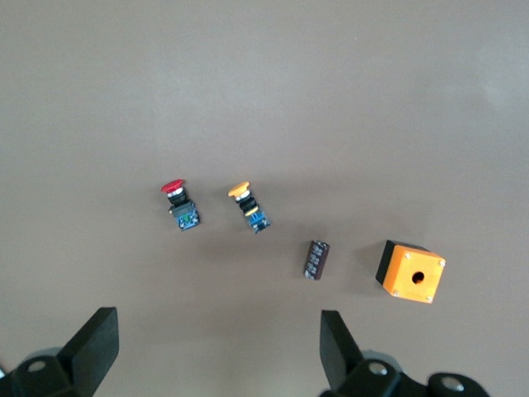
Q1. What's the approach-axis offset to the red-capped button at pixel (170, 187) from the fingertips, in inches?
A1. 15.4

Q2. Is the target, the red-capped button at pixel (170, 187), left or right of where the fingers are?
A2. left

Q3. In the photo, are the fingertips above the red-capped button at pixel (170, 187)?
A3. no

